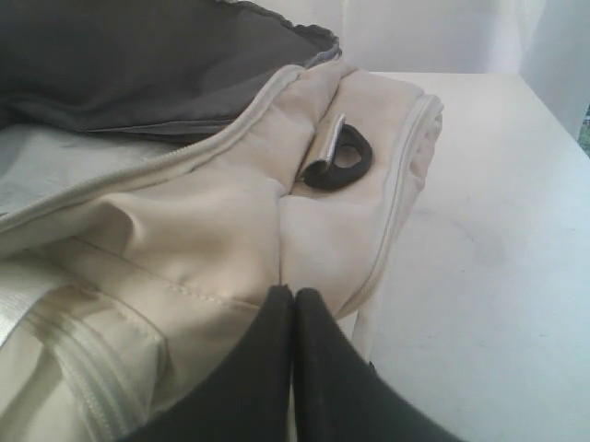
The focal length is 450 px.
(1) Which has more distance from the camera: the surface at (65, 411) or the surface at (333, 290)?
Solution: The surface at (333, 290)
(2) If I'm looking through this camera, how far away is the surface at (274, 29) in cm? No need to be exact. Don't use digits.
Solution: Forty-eight centimetres
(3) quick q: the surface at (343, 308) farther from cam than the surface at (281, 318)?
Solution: Yep
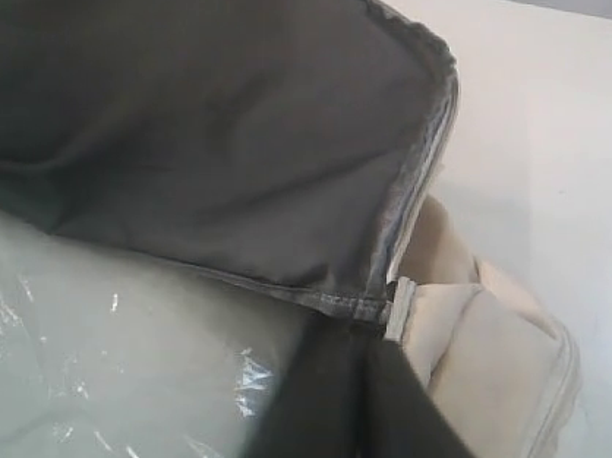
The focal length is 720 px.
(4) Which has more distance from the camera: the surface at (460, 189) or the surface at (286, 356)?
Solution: The surface at (460, 189)
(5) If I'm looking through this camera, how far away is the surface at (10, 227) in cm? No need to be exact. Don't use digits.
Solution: Forty-two centimetres
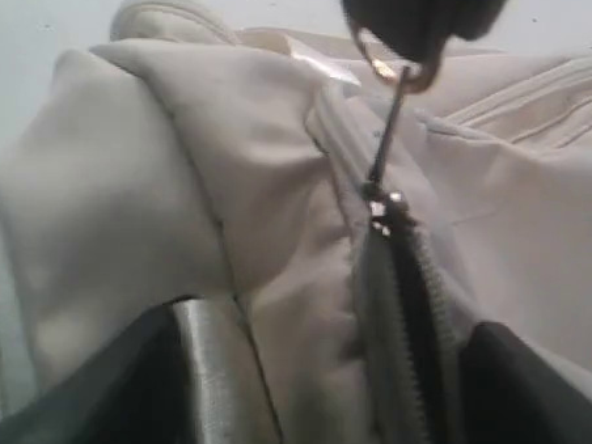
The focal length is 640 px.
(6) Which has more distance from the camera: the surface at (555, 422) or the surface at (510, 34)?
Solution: The surface at (510, 34)
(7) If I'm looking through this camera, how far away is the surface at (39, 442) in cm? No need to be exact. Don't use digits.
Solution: Eight centimetres
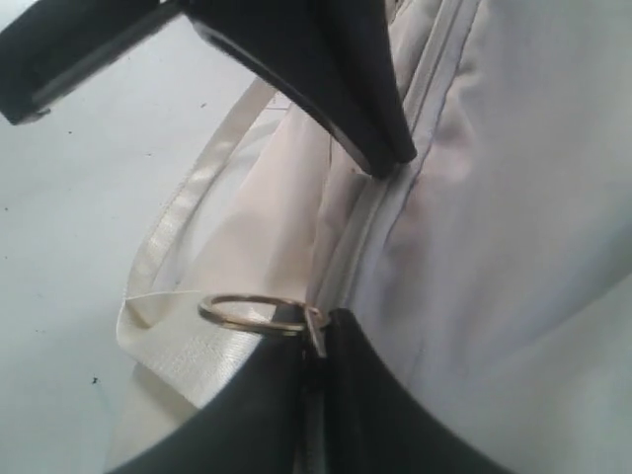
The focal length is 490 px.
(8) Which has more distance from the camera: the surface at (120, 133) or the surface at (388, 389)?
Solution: The surface at (120, 133)
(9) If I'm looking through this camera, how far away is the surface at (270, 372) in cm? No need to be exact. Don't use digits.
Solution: Nine centimetres
